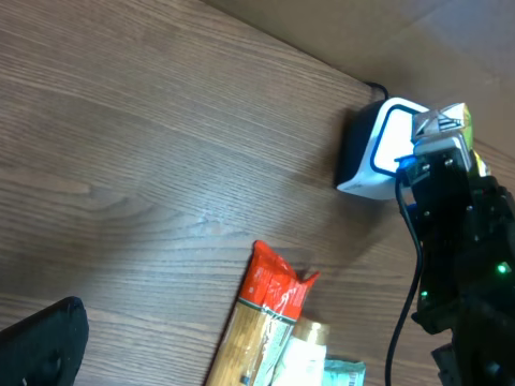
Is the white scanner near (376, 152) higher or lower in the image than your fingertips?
Higher.
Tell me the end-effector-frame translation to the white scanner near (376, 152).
137 mm right / 70 mm down / 336 mm forward.
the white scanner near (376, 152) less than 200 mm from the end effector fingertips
No.
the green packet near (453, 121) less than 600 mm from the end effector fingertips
Yes.
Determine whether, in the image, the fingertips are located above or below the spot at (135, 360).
Above.
